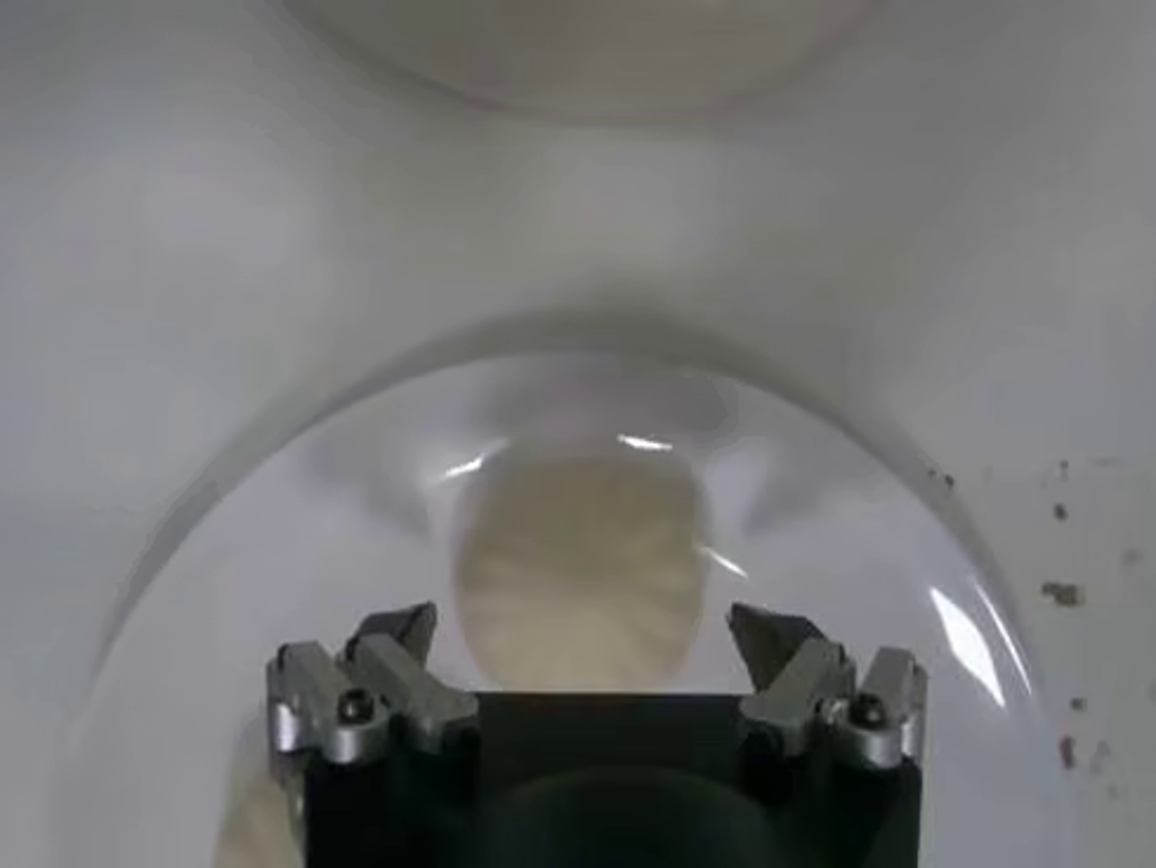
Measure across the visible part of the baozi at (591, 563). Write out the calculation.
Actual size: about 8.9 cm
Opposite edges: (454, 563), (713, 563)
Size in the image = 713 - 454 = 259 px
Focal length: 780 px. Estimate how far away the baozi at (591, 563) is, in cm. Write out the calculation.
Depth = focal length * actual size / size in the image = 780 * 8.9 / 259 = 26.8 cm
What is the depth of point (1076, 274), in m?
0.303
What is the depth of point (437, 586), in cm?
26.3
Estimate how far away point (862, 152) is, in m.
0.302
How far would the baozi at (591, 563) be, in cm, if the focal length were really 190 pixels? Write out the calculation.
Depth = focal length * actual size / size in the image = 190 * 8.9 / 259 = 6.5 cm
